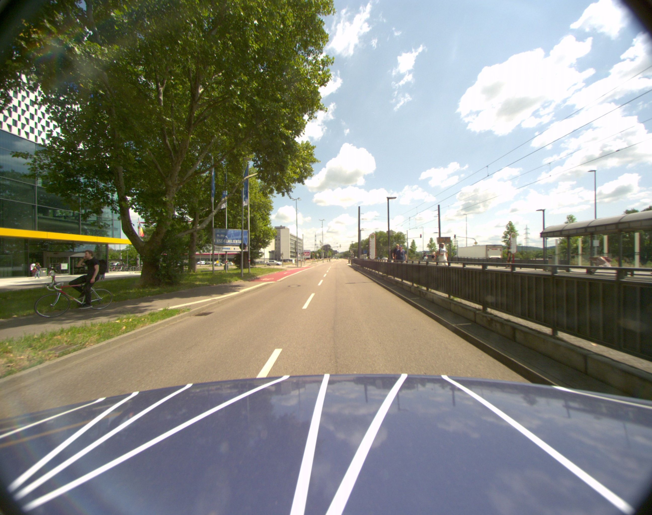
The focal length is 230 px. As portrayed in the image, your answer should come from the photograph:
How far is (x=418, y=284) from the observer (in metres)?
7.94

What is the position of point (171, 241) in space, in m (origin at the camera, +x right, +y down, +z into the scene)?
(-7.98, -0.94, 11.73)

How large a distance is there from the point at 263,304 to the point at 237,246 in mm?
15327

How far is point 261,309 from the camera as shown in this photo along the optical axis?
7704mm

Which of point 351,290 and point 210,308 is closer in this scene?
point 210,308

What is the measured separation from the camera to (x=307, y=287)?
13199 mm

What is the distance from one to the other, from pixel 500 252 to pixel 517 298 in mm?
43648

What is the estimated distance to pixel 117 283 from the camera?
16007 millimetres

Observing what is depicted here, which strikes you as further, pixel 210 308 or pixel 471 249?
pixel 471 249

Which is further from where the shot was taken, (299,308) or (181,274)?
(181,274)

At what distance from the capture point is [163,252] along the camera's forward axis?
465 inches

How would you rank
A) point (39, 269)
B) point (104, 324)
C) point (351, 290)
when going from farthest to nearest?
1. point (39, 269)
2. point (351, 290)
3. point (104, 324)

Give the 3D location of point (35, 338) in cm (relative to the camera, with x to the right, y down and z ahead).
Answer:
(-653, 175, 513)

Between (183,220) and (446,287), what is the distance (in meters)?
31.4

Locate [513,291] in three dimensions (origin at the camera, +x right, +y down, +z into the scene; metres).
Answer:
(2.94, 0.50, 3.62)

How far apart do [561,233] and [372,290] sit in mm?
12882

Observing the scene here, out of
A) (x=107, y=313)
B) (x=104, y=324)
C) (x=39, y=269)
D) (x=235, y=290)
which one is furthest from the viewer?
(x=39, y=269)

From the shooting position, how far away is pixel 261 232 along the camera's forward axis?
124 feet

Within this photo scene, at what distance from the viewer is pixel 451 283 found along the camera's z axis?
565 centimetres

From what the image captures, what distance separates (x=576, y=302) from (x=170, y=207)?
15098 millimetres

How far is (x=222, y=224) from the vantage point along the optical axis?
3065 cm

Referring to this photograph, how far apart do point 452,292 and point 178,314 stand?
24.7 ft

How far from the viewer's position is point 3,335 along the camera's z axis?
17.9 feet
